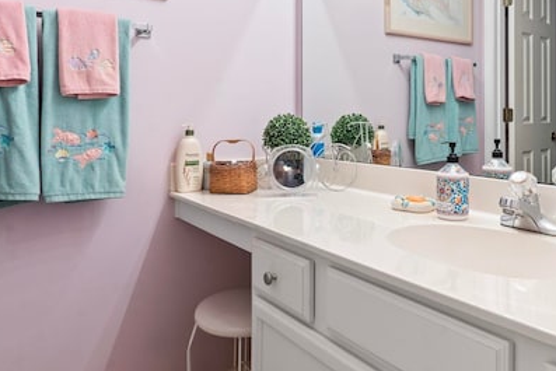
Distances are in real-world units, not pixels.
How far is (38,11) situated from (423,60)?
3.73ft

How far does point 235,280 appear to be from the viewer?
6.14ft

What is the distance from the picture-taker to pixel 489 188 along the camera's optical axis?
1212 mm

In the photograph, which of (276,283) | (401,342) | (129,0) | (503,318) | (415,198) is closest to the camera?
(503,318)

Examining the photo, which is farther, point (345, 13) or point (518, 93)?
point (345, 13)

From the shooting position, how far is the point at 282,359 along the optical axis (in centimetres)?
111

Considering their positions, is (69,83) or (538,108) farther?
(69,83)

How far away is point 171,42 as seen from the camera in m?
1.66

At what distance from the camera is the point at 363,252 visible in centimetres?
89

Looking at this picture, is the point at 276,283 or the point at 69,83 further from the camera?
the point at 69,83

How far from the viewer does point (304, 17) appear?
1902 mm

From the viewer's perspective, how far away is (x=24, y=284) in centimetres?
150

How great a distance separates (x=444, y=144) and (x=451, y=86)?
18cm

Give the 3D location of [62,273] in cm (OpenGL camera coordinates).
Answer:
(-66, -27, -155)

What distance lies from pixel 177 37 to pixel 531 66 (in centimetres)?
114

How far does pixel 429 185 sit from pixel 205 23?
3.20 feet

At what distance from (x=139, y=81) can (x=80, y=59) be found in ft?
0.71

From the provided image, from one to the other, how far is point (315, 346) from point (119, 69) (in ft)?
3.35

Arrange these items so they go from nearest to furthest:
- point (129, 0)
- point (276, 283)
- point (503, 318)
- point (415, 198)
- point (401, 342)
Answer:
point (503, 318), point (401, 342), point (276, 283), point (415, 198), point (129, 0)

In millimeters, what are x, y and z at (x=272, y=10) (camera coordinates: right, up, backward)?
(-17, 693, -1872)

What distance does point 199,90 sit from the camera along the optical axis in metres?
1.72

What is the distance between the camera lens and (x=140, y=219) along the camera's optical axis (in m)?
1.66

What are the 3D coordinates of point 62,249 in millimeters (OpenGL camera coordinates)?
(-658, -198, -1543)
